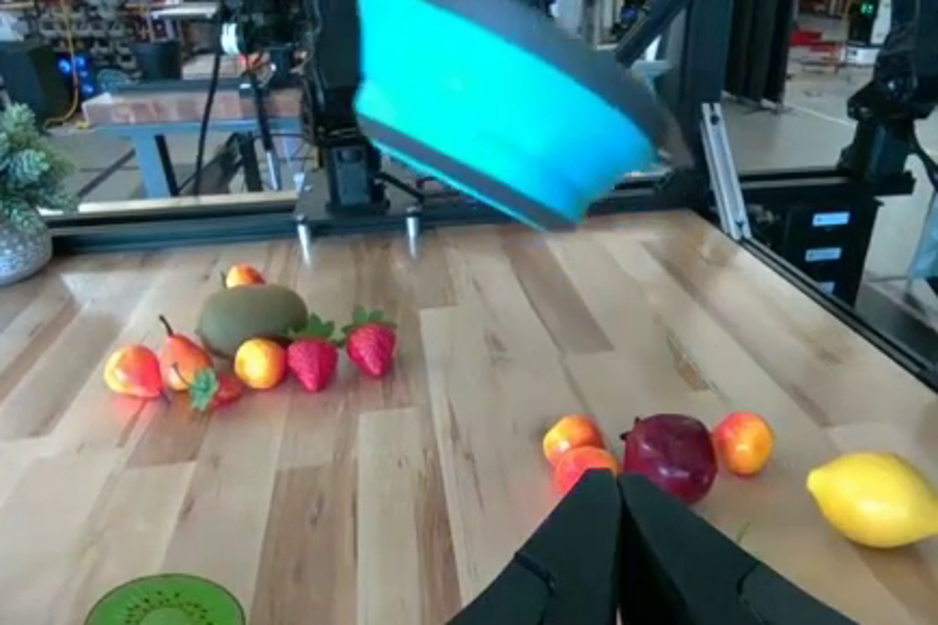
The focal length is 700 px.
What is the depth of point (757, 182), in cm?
81.6
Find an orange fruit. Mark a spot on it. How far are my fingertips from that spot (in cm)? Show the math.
Where the fingertips would meet: at (614, 515), depth ≈ 11.0 cm
Orange fruit: at (745, 438), depth ≈ 36.8 cm
Forward = object depth − fingertip depth = 36.8 − 11.0 = 25.8 cm
Right of the fingertips ≈ 9.3 cm
Down from the fingertips ≈ 0.5 cm
Total distance = √(forward² + right² + down²) = √(25.8² + 9.3² + 0.5²) = 27.4 cm
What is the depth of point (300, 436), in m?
0.414
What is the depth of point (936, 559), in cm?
32.4
